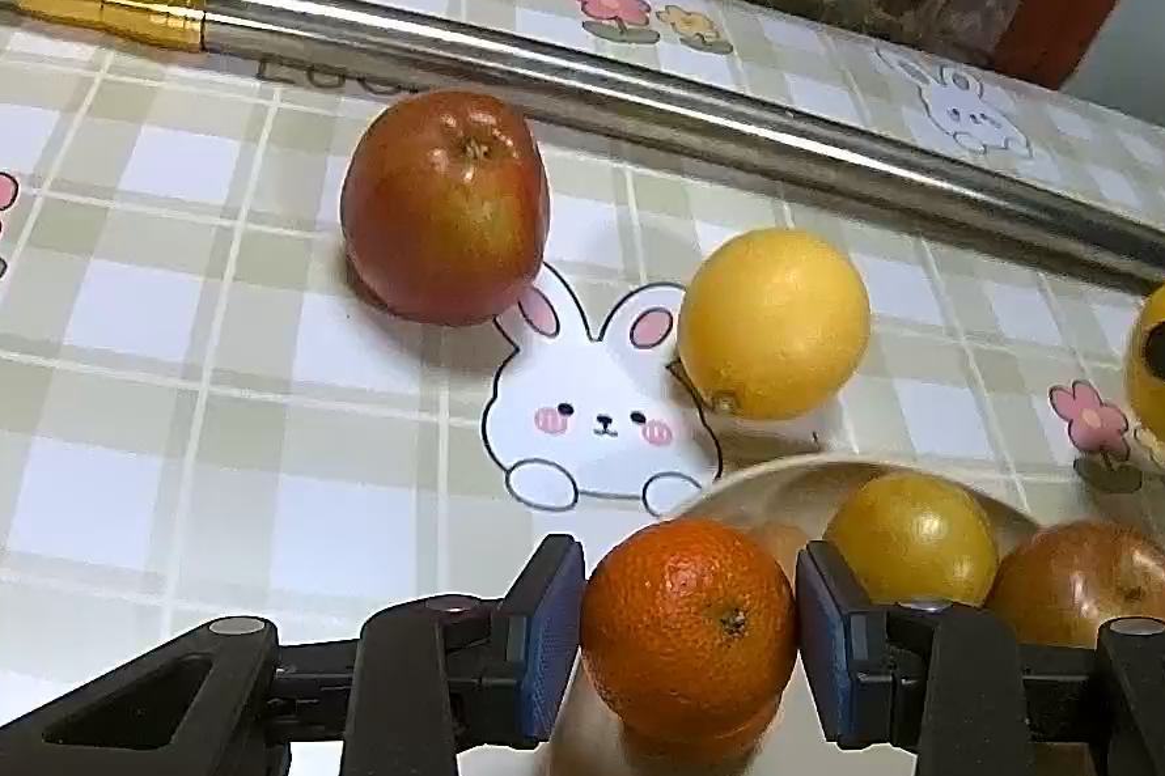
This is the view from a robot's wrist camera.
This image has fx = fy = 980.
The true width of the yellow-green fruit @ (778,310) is 2.1in.
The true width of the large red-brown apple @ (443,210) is 2.3in.
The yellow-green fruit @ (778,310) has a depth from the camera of 10.6in.
